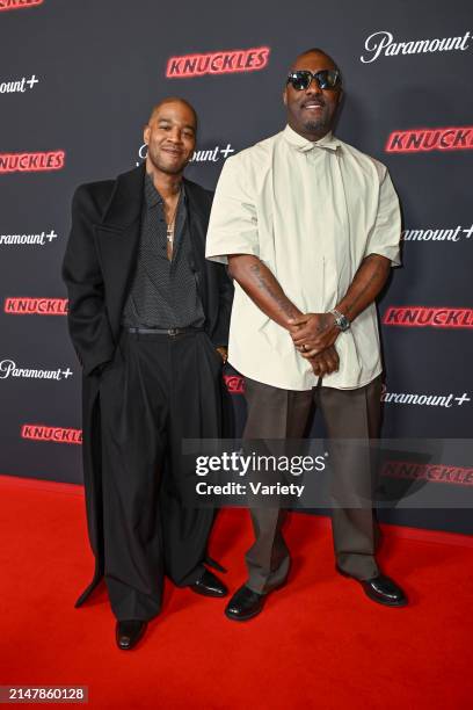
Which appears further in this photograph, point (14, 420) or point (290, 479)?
point (14, 420)

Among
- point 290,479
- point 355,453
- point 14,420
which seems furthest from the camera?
point 14,420

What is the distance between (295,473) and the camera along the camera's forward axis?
2.81 m

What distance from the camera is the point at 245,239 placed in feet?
6.79

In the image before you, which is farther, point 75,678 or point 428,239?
point 428,239

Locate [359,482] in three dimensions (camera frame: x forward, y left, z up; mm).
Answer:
(2291, -505, -519)

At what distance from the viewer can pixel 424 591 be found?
7.72 feet

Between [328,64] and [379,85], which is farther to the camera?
[379,85]

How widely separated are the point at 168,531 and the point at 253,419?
2.13ft

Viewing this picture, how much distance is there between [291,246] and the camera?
6.86 feet

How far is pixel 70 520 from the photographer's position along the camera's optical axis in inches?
118

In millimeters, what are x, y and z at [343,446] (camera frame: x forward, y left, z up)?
(2285, -438, -371)

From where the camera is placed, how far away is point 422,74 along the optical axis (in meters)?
2.49

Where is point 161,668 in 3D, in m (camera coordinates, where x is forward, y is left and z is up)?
(1.92, 0.26, -1.07)

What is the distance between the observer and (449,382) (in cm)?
271

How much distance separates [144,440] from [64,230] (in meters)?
1.51

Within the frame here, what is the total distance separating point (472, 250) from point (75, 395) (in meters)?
2.26

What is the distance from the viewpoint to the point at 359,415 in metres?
2.25

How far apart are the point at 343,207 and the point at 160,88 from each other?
51.6 inches

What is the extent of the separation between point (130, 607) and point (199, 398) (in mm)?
833

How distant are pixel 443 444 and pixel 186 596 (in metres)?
1.42

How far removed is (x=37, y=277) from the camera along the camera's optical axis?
3.21 meters

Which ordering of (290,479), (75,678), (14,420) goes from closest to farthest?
(75,678) < (290,479) < (14,420)
